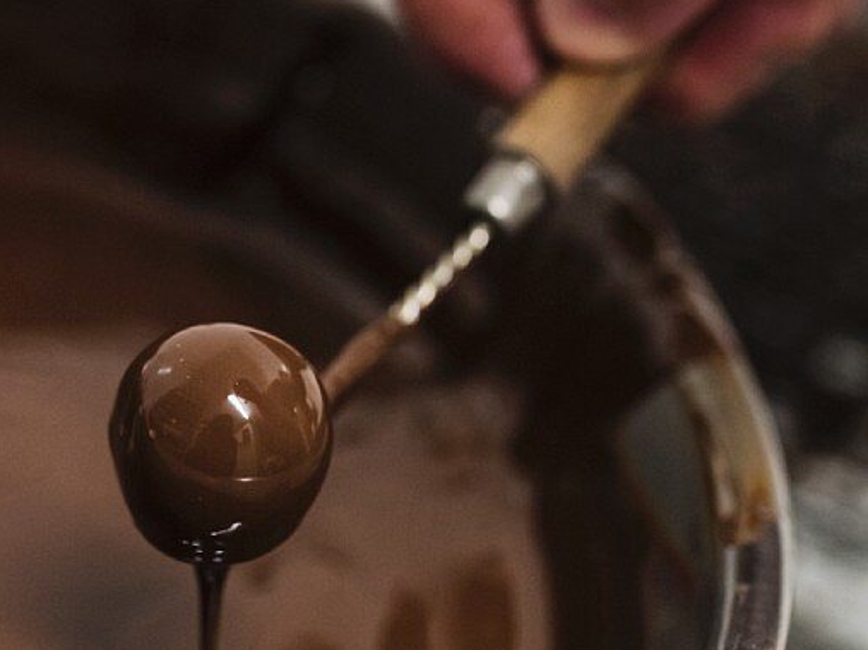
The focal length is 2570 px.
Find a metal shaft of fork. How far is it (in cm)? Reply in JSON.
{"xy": [403, 313], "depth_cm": 36.6}
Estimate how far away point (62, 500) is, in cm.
39.0
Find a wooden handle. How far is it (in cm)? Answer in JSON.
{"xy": [574, 115], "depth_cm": 39.4}
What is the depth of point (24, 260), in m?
0.440
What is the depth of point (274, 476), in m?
0.328
